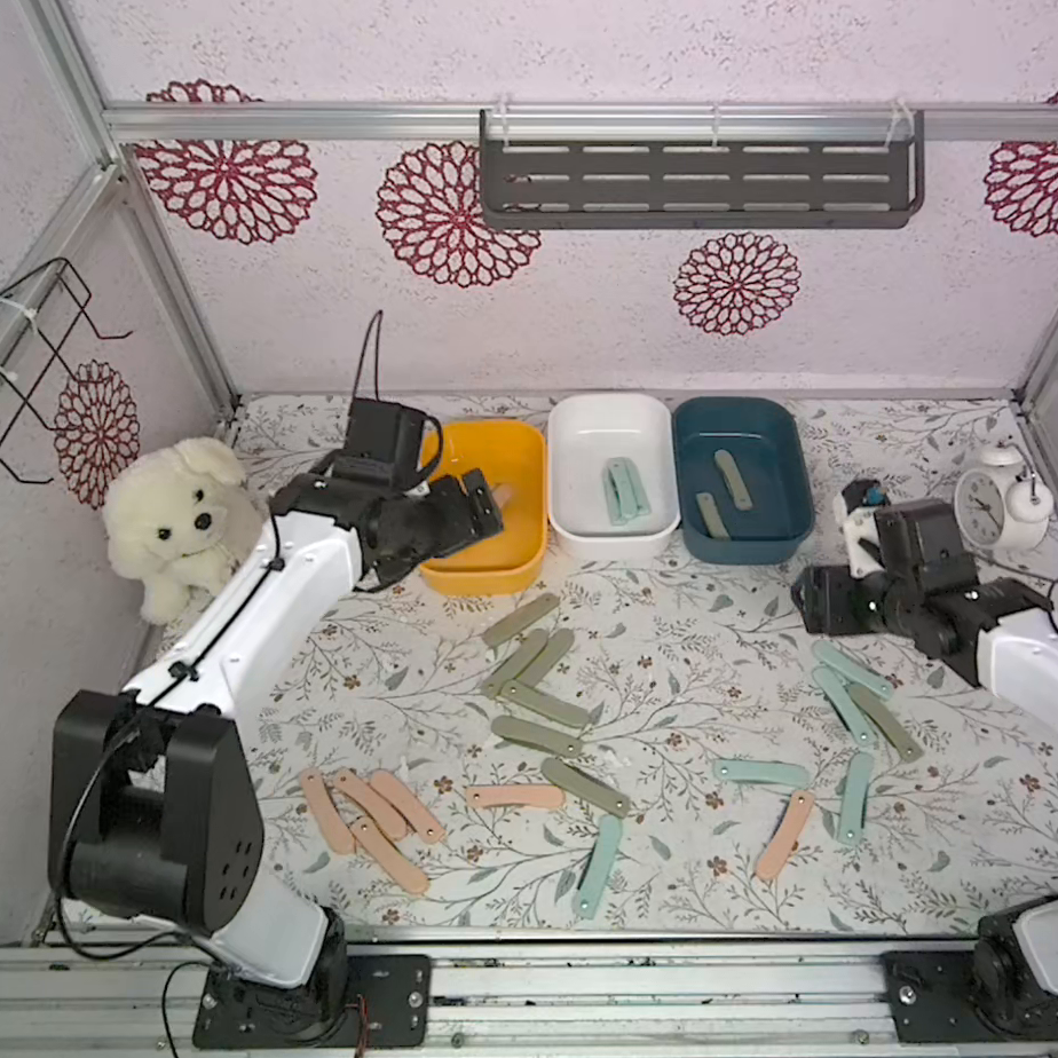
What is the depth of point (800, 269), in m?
1.13
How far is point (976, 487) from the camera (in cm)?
104.9
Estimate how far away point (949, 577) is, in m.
0.69
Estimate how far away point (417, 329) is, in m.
1.19
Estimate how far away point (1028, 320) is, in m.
1.18
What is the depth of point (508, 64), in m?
0.91
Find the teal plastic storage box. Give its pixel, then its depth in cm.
(768, 442), 115.6 cm
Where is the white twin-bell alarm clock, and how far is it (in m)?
(999, 505), 0.985 m
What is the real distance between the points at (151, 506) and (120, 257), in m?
0.36
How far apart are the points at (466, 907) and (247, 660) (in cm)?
44.7
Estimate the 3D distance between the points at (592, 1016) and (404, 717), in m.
0.35
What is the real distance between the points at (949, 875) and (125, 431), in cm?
103.5
